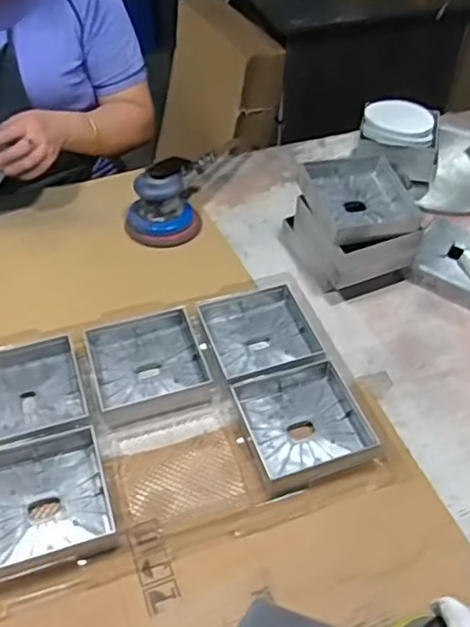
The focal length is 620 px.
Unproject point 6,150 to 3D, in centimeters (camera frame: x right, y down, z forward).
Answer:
(-33.9, -24.1, 96.3)

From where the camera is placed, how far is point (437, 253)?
95.7 centimetres

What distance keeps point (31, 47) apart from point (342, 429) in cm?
85.6

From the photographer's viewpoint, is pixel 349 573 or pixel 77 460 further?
pixel 77 460

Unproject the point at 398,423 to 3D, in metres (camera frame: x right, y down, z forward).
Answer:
(0.208, 0.140, 0.767)

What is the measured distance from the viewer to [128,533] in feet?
2.120

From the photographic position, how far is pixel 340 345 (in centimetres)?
85.6

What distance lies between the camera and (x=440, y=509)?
26.56 inches

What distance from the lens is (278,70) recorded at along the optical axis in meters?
1.745

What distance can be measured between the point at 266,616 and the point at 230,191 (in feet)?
2.576

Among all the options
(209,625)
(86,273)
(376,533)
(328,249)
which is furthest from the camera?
(86,273)

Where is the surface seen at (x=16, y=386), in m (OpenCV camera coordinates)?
(-0.272, 0.094, 0.794)

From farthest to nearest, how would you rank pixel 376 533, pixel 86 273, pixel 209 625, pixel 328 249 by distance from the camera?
1. pixel 86 273
2. pixel 328 249
3. pixel 376 533
4. pixel 209 625

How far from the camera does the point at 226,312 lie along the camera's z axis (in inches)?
34.50

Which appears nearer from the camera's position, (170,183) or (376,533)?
(376,533)

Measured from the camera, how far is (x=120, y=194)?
1.101 metres

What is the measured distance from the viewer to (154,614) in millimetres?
597

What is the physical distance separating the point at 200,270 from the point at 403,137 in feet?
1.477

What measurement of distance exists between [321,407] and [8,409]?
0.385m

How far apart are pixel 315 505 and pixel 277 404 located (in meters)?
0.139

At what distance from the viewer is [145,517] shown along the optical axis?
660 mm

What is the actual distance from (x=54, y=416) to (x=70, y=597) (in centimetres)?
22.4

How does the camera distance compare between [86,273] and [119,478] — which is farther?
[86,273]
